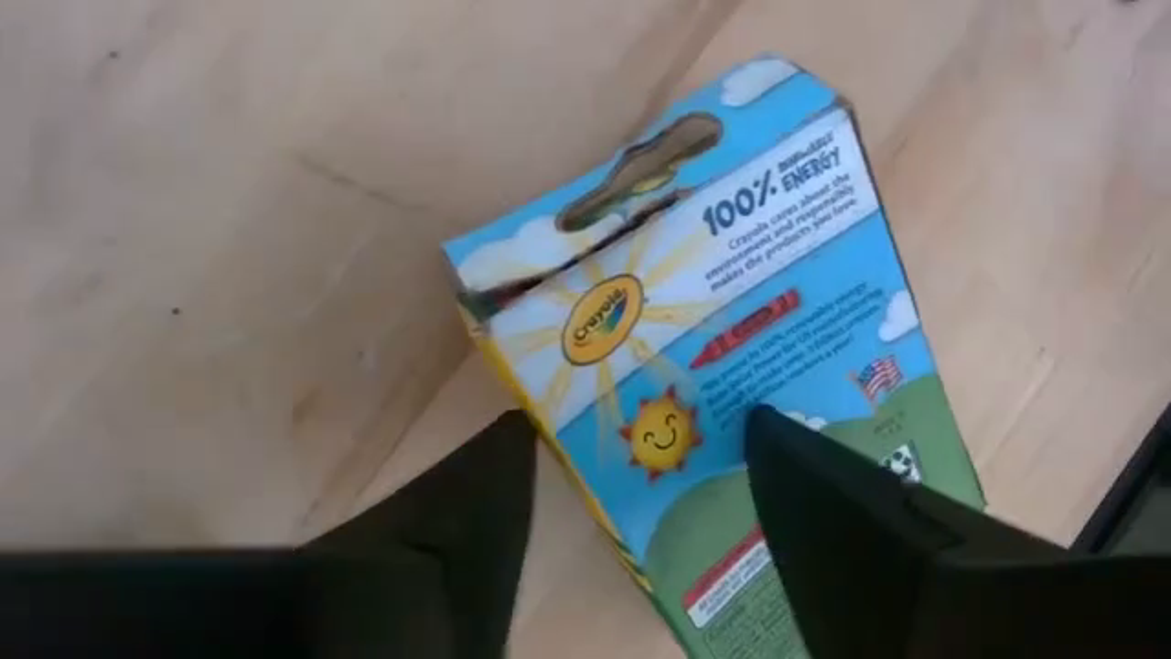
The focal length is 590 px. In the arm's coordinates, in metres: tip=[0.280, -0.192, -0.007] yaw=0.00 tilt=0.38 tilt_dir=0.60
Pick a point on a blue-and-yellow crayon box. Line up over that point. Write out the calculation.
Blue-and-yellow crayon box: pixel (685, 291)
Spot straight below the gripper: (645, 438)
Gap right in the picture ≈ -0.002 m
Gap up in the picture ≈ 0.028 m
Picture right, in the arm's axes = (cos(yaw), sin(yaw)) = (cos(0.00), sin(0.00)) = (1.000, 0.000)
Picture up, in the arm's axes = (-sin(yaw), cos(yaw)) = (0.000, 1.000)
Move = gap right × picture right + gap up × picture up = -0.002 × (1.000, 0.000) + 0.028 × (0.000, 1.000) = (-0.002, 0.028) m
Goal = tip + move = (0.280, -0.192) + (-0.002, 0.028) = (0.278, -0.164) m
Length of the move = √((-0.002)² + 0.028²) = 0.028 m
Lined up to begin with (within 0.02 m)? 0.028 ≥ 0.02, so no
